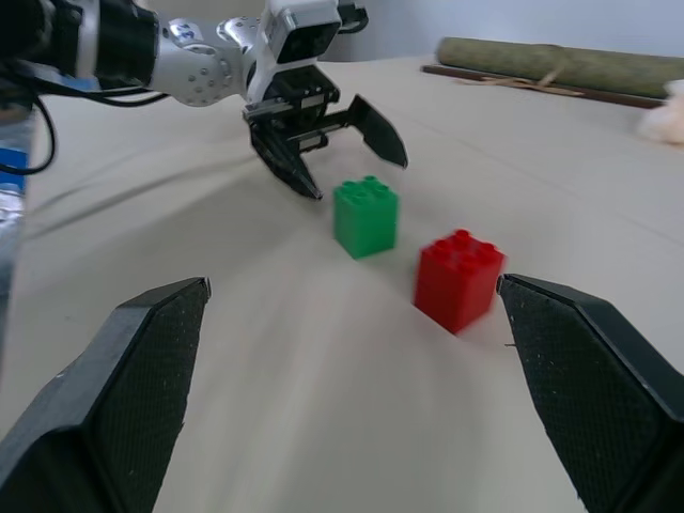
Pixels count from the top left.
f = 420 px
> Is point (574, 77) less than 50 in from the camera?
yep
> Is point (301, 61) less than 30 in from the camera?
yep
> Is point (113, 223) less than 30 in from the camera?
yep
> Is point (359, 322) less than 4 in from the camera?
nope
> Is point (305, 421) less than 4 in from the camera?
nope
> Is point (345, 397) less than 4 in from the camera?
nope
